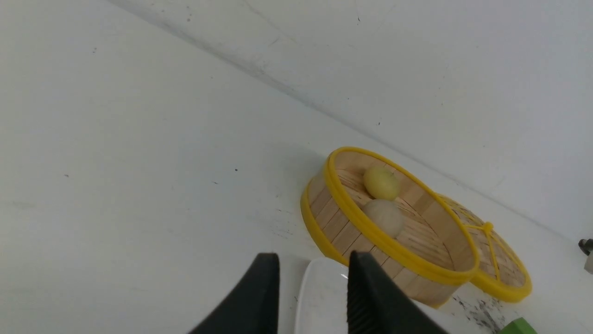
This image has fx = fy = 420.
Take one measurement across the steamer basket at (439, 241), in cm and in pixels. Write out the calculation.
True size: about 22.2 cm
Opposite edges: (309, 183), (477, 267)
Apparent size = sqrt((477 - 309)^2 + (267 - 183)^2) = 188 px
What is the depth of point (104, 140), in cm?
41.5
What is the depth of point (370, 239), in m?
0.439
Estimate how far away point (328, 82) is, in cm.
81.3
